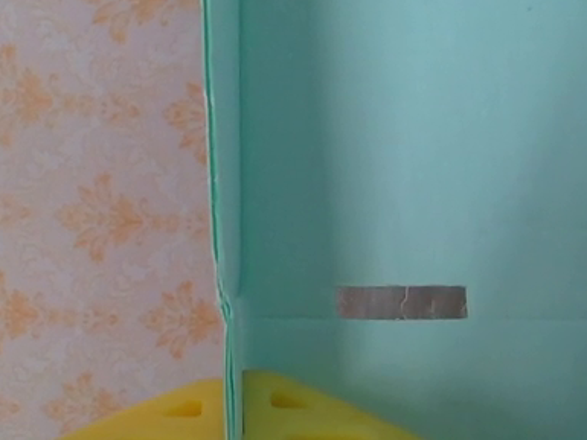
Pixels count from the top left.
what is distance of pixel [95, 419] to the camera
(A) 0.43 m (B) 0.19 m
A
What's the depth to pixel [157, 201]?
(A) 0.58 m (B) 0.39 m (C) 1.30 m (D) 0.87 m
B
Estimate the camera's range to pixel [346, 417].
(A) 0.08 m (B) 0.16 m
A
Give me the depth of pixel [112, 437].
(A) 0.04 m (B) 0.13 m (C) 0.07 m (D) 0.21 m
C
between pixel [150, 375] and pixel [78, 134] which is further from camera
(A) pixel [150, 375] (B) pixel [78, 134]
A
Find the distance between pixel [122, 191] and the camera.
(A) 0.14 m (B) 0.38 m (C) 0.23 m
B
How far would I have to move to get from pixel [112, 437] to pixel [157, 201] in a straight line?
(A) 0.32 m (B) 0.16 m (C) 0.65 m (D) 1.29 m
A
